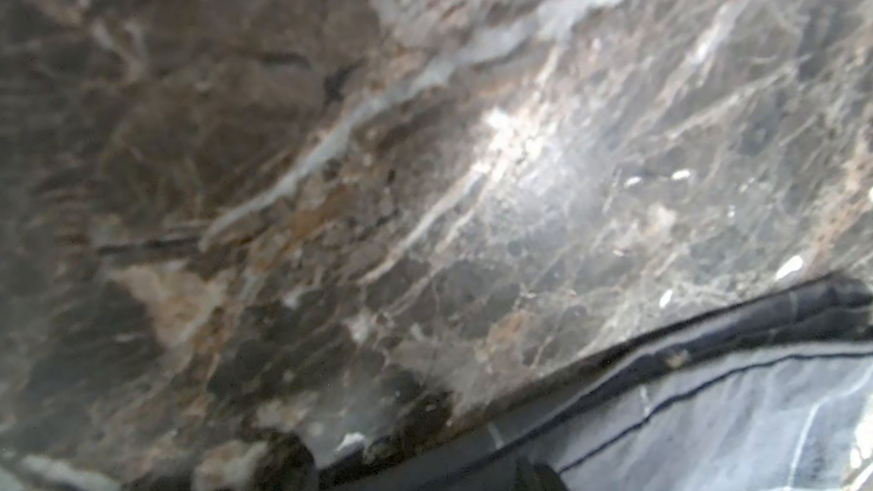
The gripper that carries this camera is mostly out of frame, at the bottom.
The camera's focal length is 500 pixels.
How far away along the pointing direction is the pillowcase at (714, 467) from the gripper fingertips?
A. 12.7 centimetres
B. 6.0 centimetres
C. 2.8 centimetres
C

For alignment with the pillowcase at (714, 467), would you move the gripper left or right?
A. right
B. left
A

